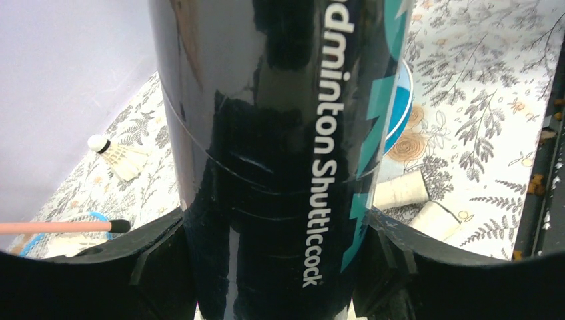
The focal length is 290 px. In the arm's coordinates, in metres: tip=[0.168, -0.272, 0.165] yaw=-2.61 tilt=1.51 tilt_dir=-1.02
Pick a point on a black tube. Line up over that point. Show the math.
Black tube: at (271, 63)
Going straight down, the gripper lands at: (348, 273)
Error right in the picture ≈ 0.039 m (measured in the arm's xy plane; from this camera angle, the point appears left of the landing spot)
Error up in the picture ≈ -0.024 m (measured in the arm's xy plane; from this camera angle, the point appears above the landing spot)
Picture right, in the arm's axes = (cos(yaw), sin(yaw)) = (cos(-2.61), sin(-2.61)) = (-0.862, -0.507)
Picture up, in the arm's axes = (-sin(yaw), cos(yaw)) = (0.507, -0.862)
Move = error right * picture right + error up * picture up = 0.039 * (-0.862, -0.507) + (-0.024) * (0.507, -0.862) = (-0.046, 0.001) m
New position = tip + move = (0.168, -0.272) + (-0.046, 0.001) = (0.122, -0.271) m
Length of the move = sqrt((-0.046)^2 + 0.001^2) = 0.046 m
Lined up before the move (within 0.02 m)? 0.046 >= 0.02, so no
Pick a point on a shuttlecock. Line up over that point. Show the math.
Shuttlecock: at (124, 158)
Going straight down, the gripper lands at: (348, 273)
Error right in the picture ≈ -0.331 m
Error up in the picture ≈ 0.208 m
Picture right, in the arm's axes = (cos(yaw), sin(yaw)) = (cos(-2.61), sin(-2.61)) = (-0.862, -0.507)
Picture up, in the arm's axes = (-sin(yaw), cos(yaw)) = (0.507, -0.862)
Move = error right * picture right + error up * picture up = -0.331 * (-0.862, -0.507) + 0.208 * (0.507, -0.862) = (0.391, -0.011) m
New position = tip + move = (0.168, -0.272) + (0.391, -0.011) = (0.559, -0.283) m
Length of the move = sqrt(0.391^2 + (-0.011)^2) = 0.391 m
Lined up before the move (within 0.02 m)? 0.391 >= 0.02, so no
